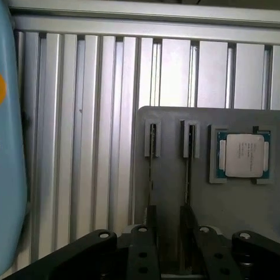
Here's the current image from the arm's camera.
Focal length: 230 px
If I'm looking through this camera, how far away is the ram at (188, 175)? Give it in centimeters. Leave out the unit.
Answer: 23.1
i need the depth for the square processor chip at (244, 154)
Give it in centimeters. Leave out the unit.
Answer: 21.7
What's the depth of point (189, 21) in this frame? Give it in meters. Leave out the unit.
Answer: 0.246
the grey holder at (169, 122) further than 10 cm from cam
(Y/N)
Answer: Y.
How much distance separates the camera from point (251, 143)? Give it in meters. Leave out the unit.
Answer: 0.217
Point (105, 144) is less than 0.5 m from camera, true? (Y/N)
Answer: Y.
